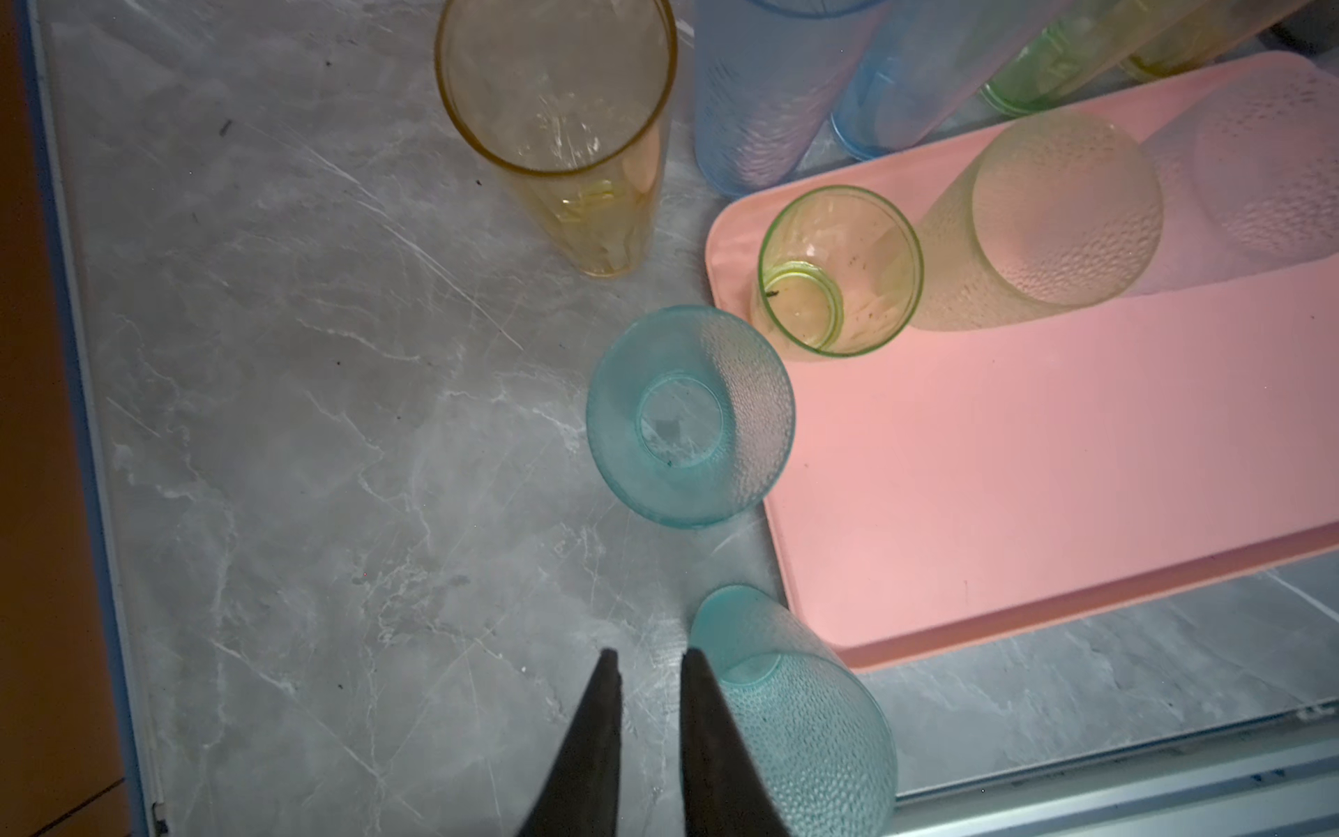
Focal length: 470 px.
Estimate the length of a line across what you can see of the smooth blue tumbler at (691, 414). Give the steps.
Physical size ≈ 8.0 cm
Endpoints: (595, 462), (784, 368)
Apparent size = sqrt((784 - 595)^2 + (462 - 368)^2) = 211 px
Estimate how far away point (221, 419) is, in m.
0.298
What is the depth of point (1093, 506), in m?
0.278
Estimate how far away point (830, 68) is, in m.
0.181
